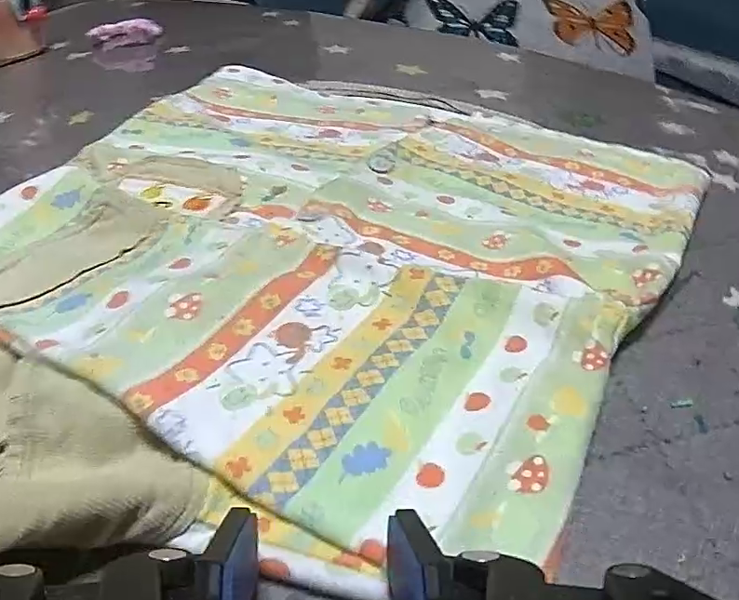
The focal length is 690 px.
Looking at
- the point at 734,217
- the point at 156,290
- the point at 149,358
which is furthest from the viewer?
the point at 734,217

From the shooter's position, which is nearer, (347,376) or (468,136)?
(347,376)

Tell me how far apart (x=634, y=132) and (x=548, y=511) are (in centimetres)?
34.9

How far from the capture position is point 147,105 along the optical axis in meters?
0.454

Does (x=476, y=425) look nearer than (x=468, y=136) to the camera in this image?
Yes

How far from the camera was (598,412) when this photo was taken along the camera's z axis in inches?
8.89

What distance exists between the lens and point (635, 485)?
0.199m

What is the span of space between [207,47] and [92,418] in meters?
0.472

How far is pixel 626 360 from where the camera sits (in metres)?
0.248

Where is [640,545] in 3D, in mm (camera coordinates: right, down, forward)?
(80, 69, 181)

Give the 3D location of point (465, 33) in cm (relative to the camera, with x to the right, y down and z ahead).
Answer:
(23.1, -62.9, 153.2)

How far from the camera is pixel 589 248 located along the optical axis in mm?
308

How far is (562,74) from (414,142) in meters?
0.223

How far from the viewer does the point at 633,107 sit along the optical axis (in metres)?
0.493

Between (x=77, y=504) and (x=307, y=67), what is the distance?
0.436 m

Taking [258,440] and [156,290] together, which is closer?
[258,440]

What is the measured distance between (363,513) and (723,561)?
110 mm

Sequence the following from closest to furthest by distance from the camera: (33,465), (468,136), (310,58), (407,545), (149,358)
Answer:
(407,545), (33,465), (149,358), (468,136), (310,58)

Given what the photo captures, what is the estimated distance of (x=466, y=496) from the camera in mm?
179

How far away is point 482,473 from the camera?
185 mm

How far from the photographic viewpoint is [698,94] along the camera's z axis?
5.286ft

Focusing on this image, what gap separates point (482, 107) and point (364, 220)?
0.185m

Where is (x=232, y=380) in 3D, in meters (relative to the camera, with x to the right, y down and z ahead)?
(-0.042, 0.024, 0.207)
